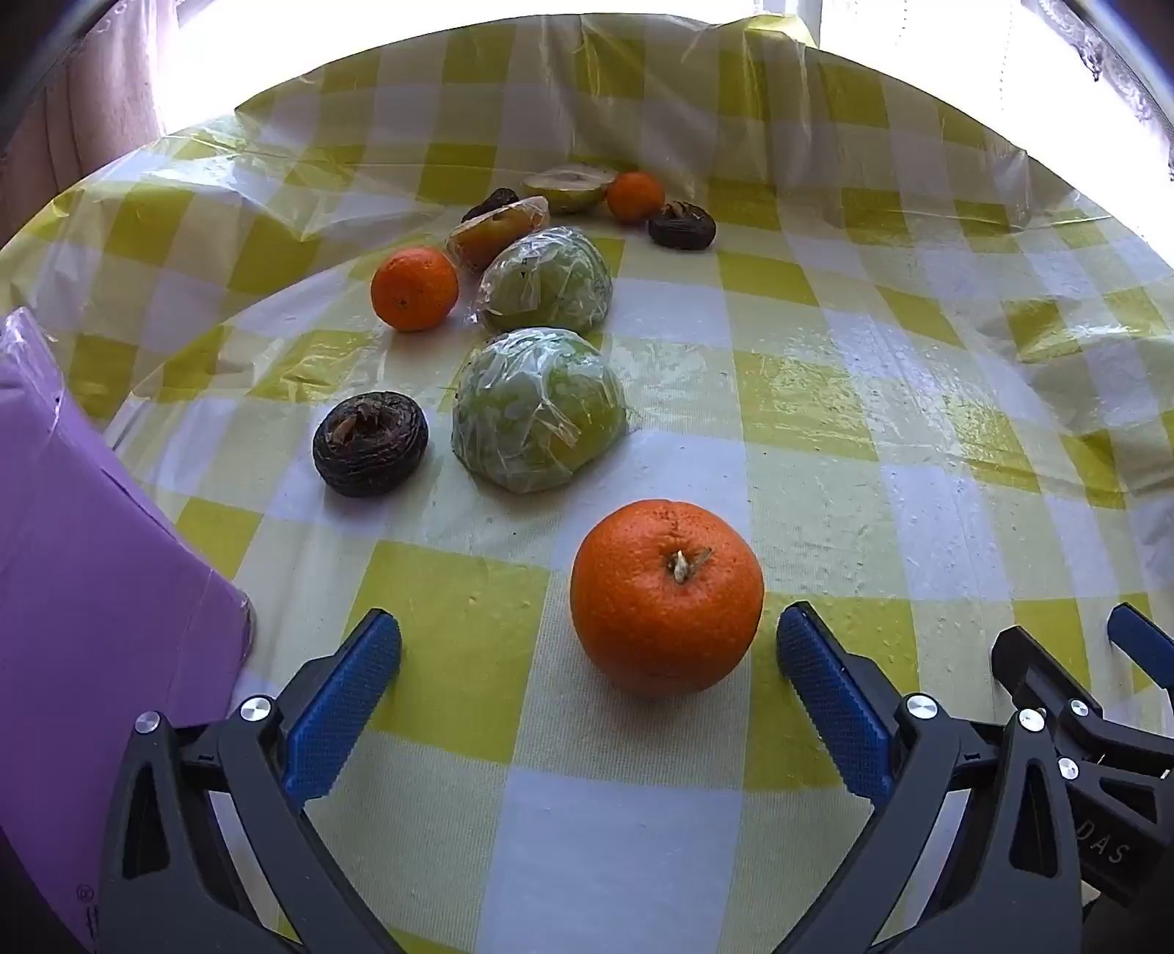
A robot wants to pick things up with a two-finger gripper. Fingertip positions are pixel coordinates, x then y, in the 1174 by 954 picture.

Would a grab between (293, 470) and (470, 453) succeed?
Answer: No

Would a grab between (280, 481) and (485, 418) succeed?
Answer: No

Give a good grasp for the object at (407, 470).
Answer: [[369, 542], [380, 382]]

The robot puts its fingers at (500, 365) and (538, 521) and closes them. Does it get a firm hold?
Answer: Yes

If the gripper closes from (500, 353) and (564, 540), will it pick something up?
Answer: Yes

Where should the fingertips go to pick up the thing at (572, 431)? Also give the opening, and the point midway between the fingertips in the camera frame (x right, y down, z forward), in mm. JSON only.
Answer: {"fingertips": [[480, 507], [630, 386]], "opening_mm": 69, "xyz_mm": [-9, -15, 144]}

